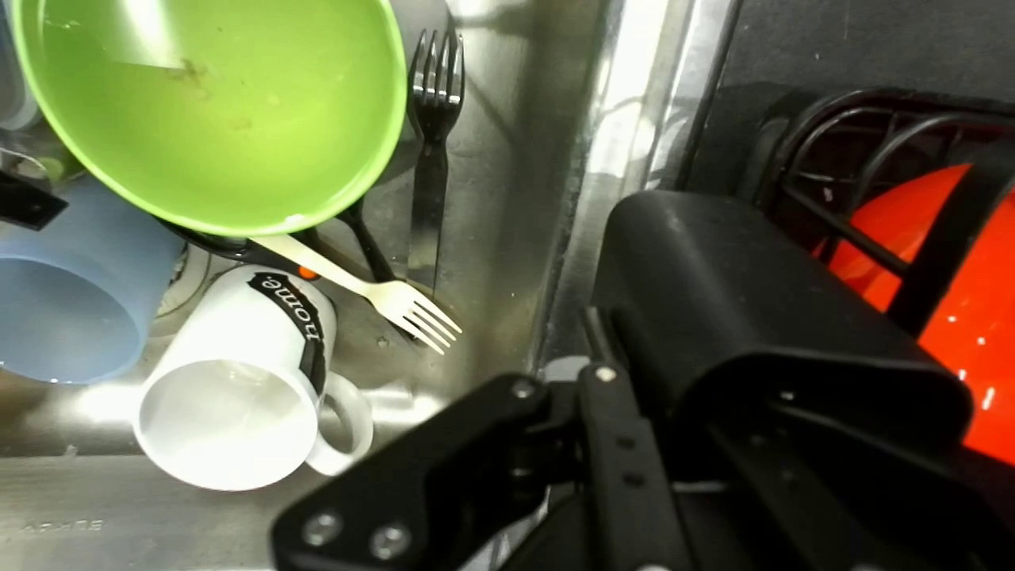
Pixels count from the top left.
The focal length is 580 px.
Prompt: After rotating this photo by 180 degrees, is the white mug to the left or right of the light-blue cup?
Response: left

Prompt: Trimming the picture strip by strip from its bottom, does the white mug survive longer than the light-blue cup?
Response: no

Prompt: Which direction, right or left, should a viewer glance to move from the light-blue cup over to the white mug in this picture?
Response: right

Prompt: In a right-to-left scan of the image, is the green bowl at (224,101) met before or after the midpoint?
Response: after

